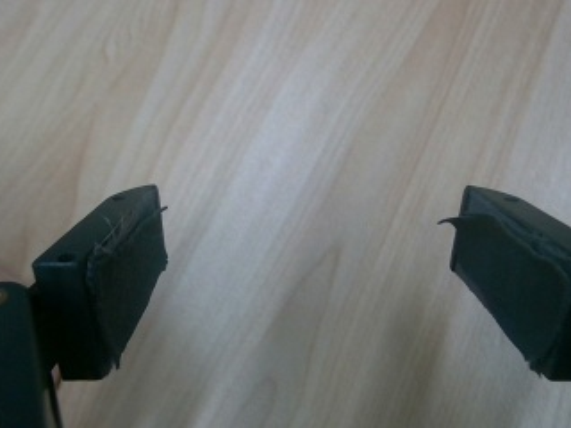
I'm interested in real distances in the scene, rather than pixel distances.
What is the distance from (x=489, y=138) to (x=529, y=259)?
0.079 m

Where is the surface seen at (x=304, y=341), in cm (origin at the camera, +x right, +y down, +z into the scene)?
(0.6, 4.3, 12.9)

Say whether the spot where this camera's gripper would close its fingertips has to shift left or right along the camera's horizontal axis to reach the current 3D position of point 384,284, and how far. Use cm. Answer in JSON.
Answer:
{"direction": "right", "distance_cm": 2.5}

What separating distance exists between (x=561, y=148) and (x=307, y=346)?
0.110 m

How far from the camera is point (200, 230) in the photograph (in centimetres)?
15.2

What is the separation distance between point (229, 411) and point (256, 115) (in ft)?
0.378

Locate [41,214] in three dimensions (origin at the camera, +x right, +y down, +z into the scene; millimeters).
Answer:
(-110, 0, 173)

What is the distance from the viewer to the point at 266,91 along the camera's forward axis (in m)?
0.171

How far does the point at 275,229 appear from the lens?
14.6 centimetres

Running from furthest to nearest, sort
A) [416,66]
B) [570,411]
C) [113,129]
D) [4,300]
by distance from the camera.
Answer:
1. [113,129]
2. [416,66]
3. [570,411]
4. [4,300]

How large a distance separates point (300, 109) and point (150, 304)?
9.8 centimetres

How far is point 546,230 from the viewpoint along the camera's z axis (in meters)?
0.076

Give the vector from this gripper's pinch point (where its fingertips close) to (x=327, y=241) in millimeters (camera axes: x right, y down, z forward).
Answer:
(7, 8, 28)

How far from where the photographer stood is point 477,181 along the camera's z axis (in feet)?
0.447

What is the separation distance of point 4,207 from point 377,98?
0.177 meters

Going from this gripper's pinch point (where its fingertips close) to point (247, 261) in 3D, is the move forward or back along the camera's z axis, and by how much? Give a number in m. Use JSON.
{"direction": "forward", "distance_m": 0.032}

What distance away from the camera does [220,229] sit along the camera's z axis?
0.151 meters

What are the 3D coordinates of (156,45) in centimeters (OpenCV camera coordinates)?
(-6.7, -8.7, 19.9)

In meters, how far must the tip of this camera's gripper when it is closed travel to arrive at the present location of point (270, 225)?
0.038

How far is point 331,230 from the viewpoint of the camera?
0.141 m

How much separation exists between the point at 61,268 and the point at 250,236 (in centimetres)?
8.4

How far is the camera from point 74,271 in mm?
67

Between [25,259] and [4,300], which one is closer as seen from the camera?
[4,300]

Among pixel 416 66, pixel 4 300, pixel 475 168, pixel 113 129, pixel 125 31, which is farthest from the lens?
pixel 125 31

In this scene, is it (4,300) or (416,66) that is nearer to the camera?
(4,300)

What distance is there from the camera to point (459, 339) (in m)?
0.120

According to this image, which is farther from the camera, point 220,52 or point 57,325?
point 220,52
